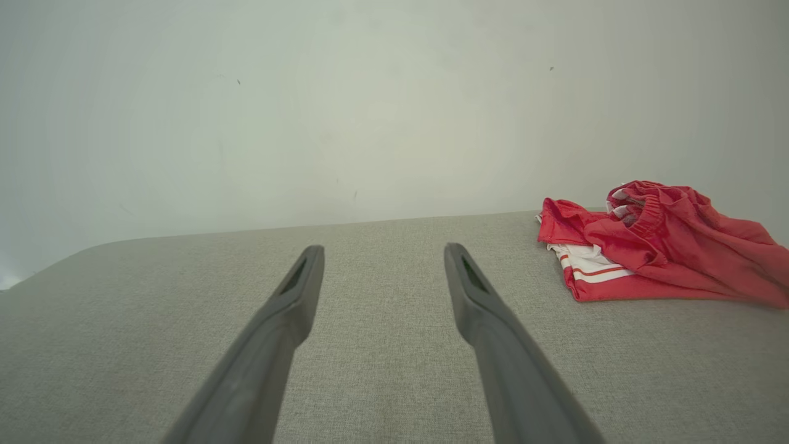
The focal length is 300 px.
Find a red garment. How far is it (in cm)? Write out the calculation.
Pixel: (711, 253)
Endpoints: (662, 282), (674, 187)
Apparent size = √((674 − 662)² + (282 − 187)²) = 96 px
True size ≈ 9.2 cm
Depth = focal length × true size / apparent size = 300 × 9.2 / 96 = 28.8 cm
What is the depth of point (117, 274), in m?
0.43
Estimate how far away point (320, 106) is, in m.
0.58
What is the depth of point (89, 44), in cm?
56.9
